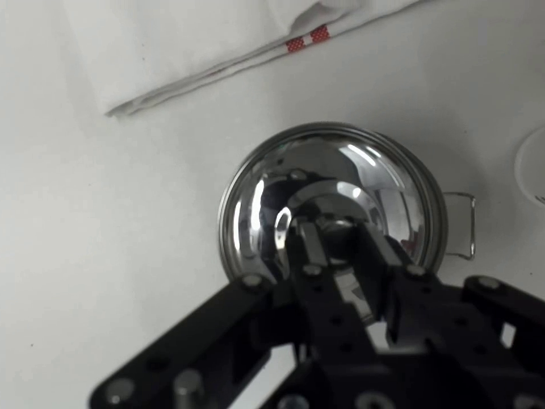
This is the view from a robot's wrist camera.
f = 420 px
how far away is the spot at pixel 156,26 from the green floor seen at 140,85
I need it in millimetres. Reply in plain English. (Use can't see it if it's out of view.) can't see it
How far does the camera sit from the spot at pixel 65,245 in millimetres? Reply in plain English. The depth is 270 mm.
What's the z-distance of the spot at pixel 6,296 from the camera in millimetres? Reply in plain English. The camera is 282 mm from the spot at pixel 6,296.
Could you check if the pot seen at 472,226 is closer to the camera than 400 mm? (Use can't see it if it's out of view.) Yes
